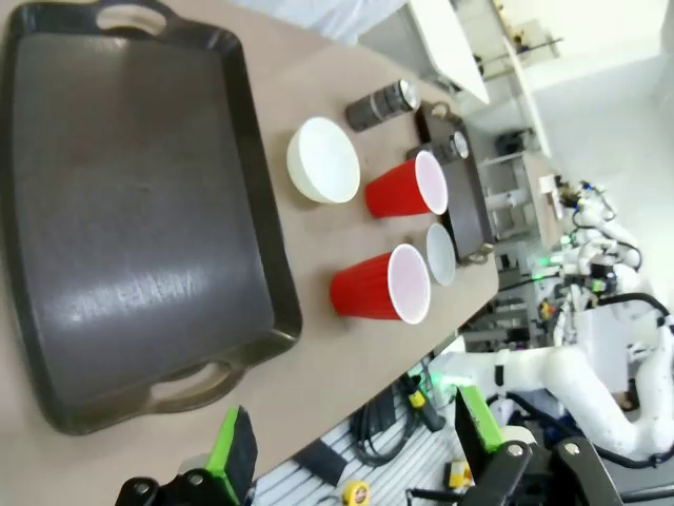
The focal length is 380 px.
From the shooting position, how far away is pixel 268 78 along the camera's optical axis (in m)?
0.494

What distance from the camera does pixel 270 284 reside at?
1.432ft

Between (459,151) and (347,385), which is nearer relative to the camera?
(347,385)

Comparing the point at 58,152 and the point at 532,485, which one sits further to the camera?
the point at 58,152

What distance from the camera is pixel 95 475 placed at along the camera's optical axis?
24.5 centimetres

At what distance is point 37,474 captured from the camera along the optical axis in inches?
8.01

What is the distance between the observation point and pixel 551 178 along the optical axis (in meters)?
2.593

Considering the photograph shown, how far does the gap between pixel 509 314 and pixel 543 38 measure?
3.445 m

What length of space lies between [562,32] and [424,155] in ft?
15.546

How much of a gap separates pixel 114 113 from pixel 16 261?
0.562 ft

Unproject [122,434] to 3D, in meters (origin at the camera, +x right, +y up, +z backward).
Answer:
(-0.181, -0.153, -0.278)

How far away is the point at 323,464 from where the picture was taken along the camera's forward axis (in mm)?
635

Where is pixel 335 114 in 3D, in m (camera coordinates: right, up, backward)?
(0.011, 0.240, -0.595)

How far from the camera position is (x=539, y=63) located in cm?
365.7

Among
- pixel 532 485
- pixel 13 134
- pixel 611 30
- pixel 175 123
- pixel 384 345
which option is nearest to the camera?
pixel 532 485

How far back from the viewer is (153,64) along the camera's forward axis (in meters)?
0.350

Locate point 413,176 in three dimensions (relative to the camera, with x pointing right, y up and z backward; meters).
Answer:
(0.123, 0.123, -0.540)

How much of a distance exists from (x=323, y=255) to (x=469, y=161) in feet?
2.195

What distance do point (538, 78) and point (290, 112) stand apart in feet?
14.776

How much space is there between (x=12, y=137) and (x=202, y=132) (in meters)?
0.214

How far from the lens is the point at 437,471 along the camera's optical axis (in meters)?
0.975

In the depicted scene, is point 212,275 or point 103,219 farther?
point 212,275

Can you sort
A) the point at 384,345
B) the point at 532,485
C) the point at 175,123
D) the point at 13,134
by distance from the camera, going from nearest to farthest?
1. the point at 532,485
2. the point at 13,134
3. the point at 175,123
4. the point at 384,345
